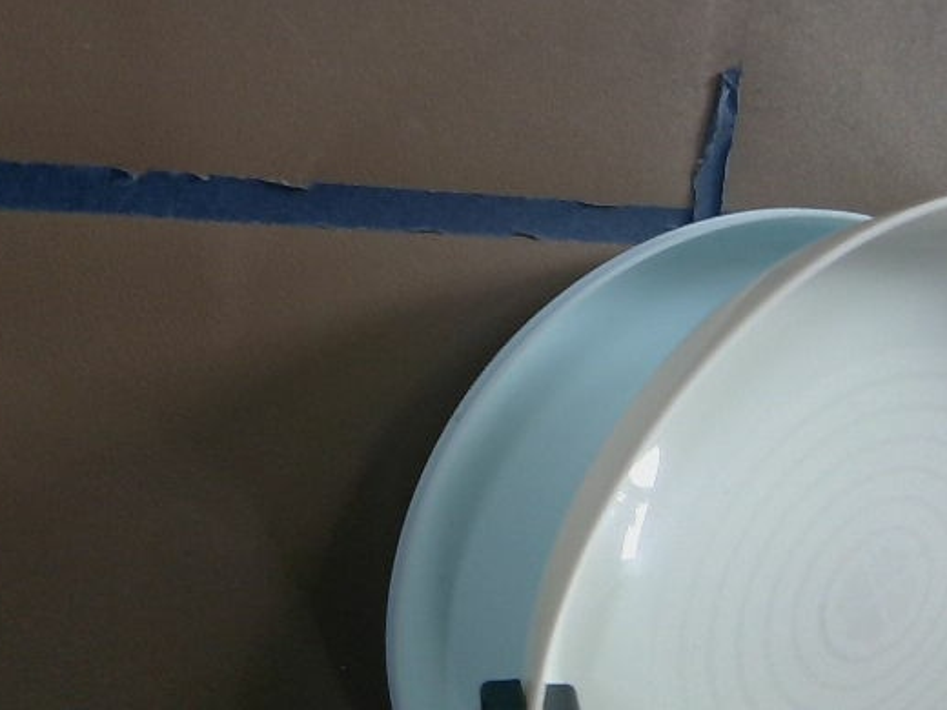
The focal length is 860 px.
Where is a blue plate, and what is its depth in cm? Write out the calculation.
Position in the image: (507, 468)
Endpoints: (388, 673), (733, 215)
Size in the image = √((733 − 388)² + (673 − 215)²) = 573 px
Physical size ≈ 12.8 cm
Distance from the camera = focal length × physical size ÷ size in the image = 860 × 12.8 ÷ 573 = 19.2 cm
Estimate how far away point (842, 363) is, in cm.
17.3
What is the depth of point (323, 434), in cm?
19.0
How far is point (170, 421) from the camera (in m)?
0.180
